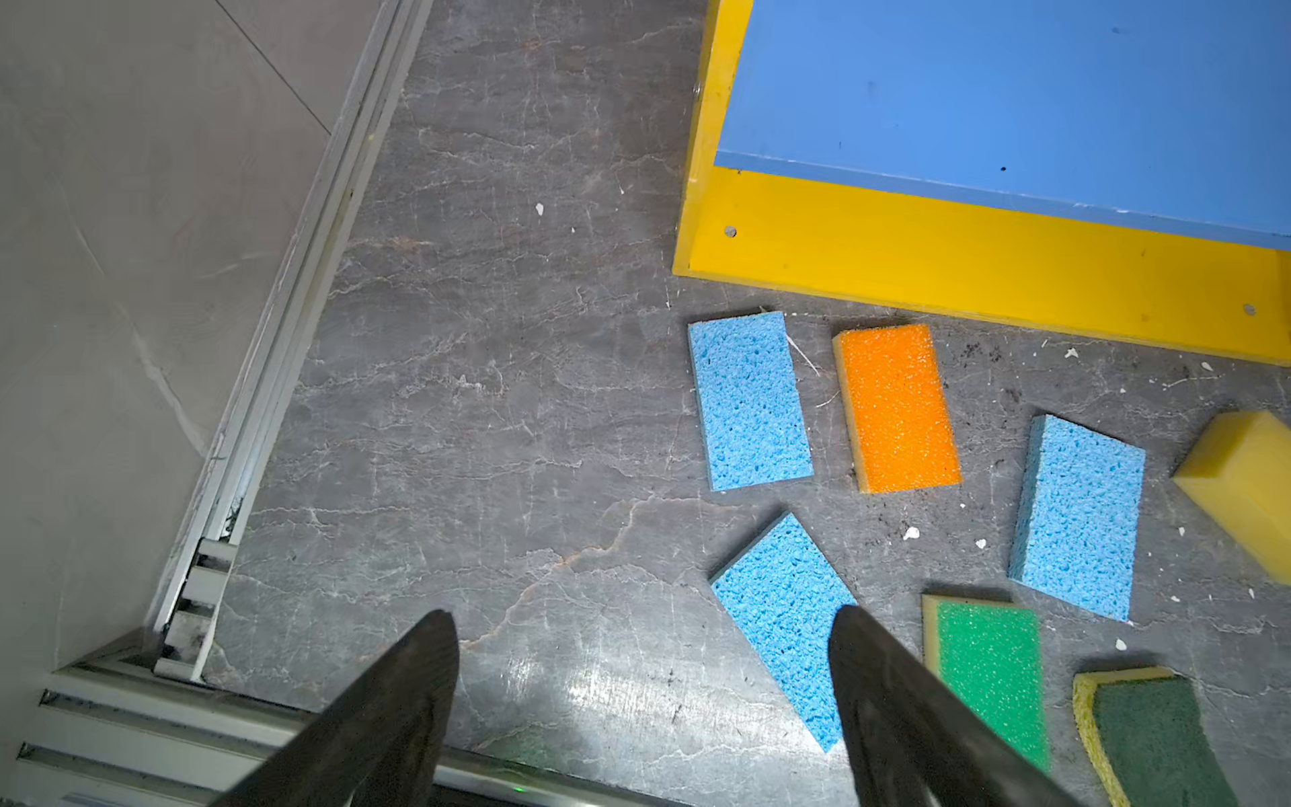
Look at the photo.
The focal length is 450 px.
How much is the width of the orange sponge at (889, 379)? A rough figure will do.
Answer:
3 in
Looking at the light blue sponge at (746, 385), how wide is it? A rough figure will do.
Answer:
3 in
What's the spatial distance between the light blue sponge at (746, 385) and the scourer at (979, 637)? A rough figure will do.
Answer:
9 in
